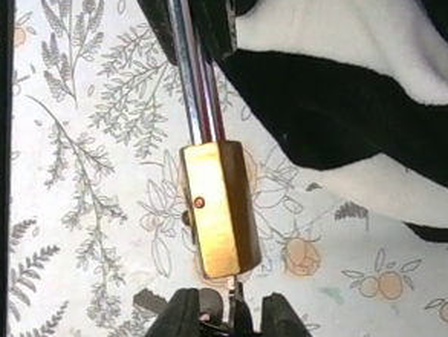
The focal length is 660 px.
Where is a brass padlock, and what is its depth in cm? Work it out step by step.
Location: (217, 187)
Edge pixels: (210, 143), (231, 276)
Size in pixels = √((231 - 210)² + (276 - 143)²) = 135 px
True size ≈ 2.6 cm
Depth = focal length · true size / size in pixels = 660 · 2.6 / 135 = 12.7 cm
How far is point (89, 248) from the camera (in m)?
0.341
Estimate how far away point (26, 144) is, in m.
0.352
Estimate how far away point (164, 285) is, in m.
0.332
